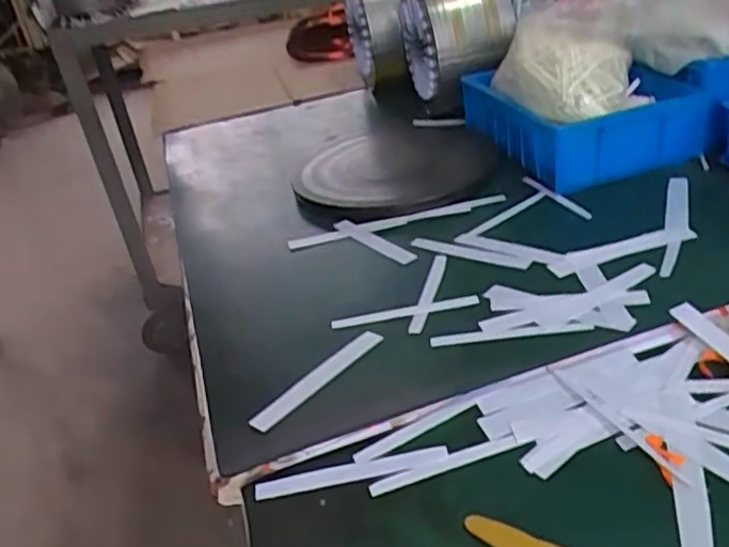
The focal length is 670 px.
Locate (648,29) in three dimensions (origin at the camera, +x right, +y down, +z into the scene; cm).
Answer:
(25.0, -21.5, 57.8)

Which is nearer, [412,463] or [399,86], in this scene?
[412,463]

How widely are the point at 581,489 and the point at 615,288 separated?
0.507ft

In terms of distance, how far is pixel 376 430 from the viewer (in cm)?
35.6

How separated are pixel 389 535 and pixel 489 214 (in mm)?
305

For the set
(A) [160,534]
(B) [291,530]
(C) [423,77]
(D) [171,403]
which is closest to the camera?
(B) [291,530]

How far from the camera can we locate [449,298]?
0.447 metres

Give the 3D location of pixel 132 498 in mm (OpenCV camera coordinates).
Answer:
(-466, 454, 1393)

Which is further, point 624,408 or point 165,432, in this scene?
point 165,432

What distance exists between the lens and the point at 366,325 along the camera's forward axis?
43.4cm

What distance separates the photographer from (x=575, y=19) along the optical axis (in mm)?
585

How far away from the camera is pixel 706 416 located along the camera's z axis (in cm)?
33.7

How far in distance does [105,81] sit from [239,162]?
2.178 metres

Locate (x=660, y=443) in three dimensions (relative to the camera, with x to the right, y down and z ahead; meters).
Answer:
(0.146, 0.084, 0.324)

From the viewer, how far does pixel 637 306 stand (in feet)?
1.329

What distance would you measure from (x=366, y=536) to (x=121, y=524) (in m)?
1.209

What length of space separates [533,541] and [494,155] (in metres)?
0.426

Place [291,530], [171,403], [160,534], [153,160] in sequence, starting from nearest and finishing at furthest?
[291,530]
[160,534]
[171,403]
[153,160]

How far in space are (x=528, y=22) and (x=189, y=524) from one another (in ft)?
3.513

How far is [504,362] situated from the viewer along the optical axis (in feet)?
1.246

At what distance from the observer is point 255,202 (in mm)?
651

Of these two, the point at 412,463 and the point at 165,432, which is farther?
the point at 165,432

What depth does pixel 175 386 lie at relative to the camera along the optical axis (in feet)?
6.079
